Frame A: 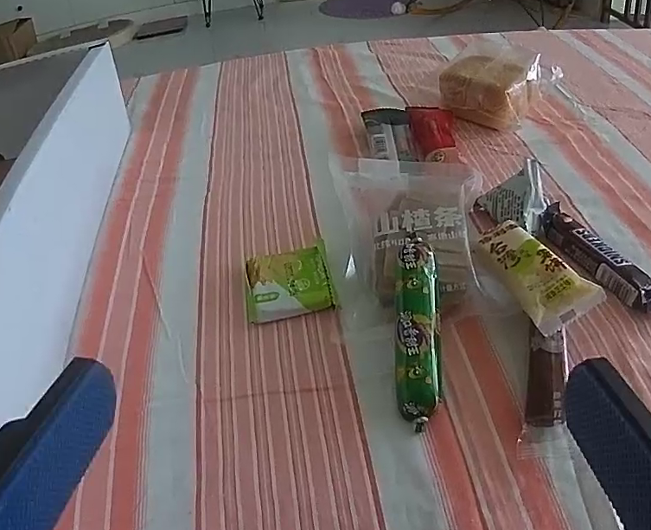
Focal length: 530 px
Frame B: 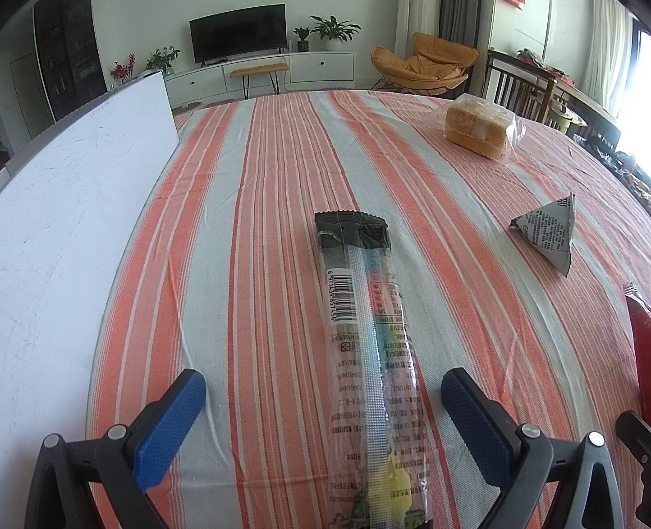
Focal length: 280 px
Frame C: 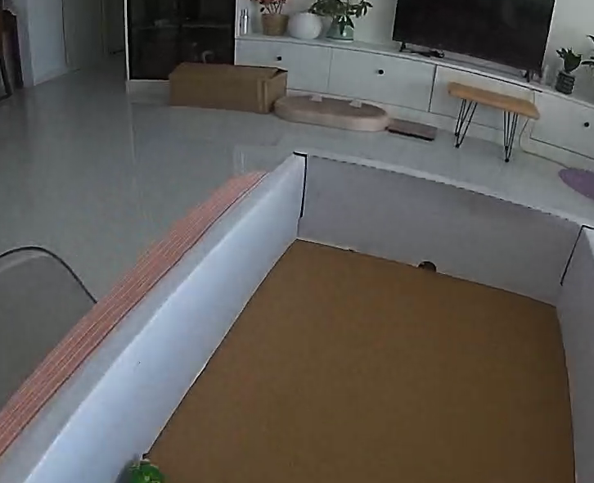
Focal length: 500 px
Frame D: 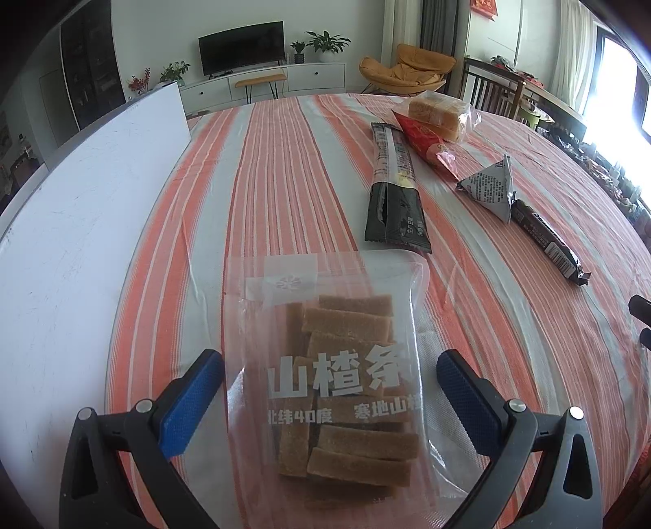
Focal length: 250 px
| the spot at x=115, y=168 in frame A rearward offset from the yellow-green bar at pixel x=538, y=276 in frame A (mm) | 173 |
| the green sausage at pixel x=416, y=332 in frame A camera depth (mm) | 261 |
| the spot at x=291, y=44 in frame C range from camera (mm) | 2847 |
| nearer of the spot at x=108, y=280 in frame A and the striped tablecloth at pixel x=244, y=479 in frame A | striped tablecloth at pixel x=244, y=479 in frame A |
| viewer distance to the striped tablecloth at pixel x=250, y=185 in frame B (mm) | 204 |
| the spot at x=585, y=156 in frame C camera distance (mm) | 2540 |
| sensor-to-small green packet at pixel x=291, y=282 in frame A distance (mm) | 323 |
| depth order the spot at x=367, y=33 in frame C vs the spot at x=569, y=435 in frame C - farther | spot at x=367, y=33 in frame C |
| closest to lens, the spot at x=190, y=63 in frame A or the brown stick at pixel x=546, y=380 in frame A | brown stick at pixel x=546, y=380 in frame A |
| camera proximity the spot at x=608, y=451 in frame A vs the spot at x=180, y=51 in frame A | spot at x=608, y=451 in frame A |
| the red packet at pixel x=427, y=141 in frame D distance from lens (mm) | 213 |
